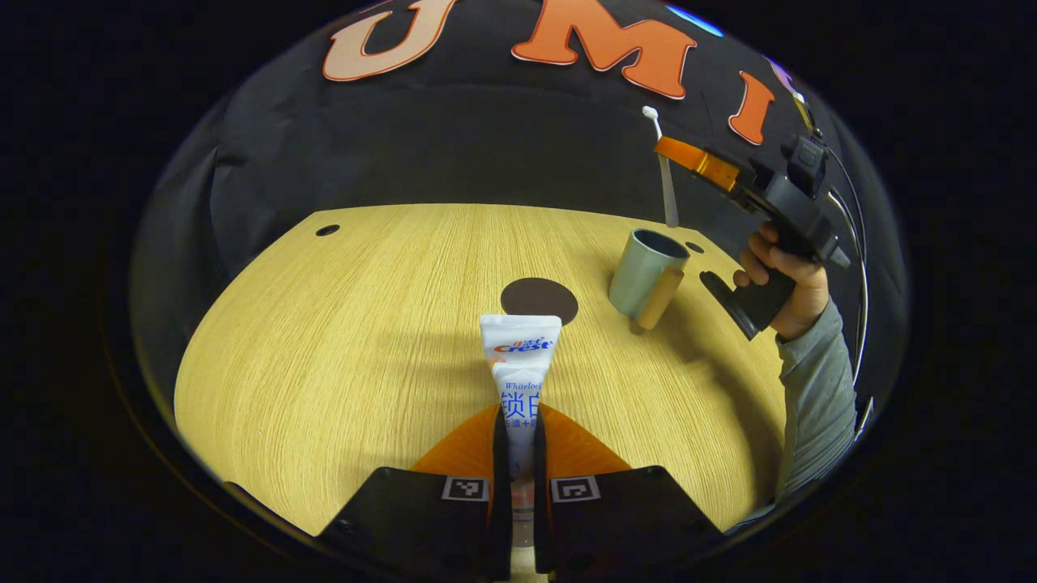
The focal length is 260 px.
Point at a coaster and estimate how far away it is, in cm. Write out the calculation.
Location: (539, 300)
Endpoints: (502, 292), (578, 306)
Span in the image = √((578 − 502)² + (306 − 292)²) = 77 px
Real span ≈ 9.7 cm
Distance = focal length × real span ÷ span in the image = 260 × 9.7 ÷ 77 = 32.8 cm
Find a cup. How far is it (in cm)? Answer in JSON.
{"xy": [648, 271], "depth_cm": 25.8}
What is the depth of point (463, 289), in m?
0.319
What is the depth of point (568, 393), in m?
0.217
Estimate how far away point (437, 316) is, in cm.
27.8
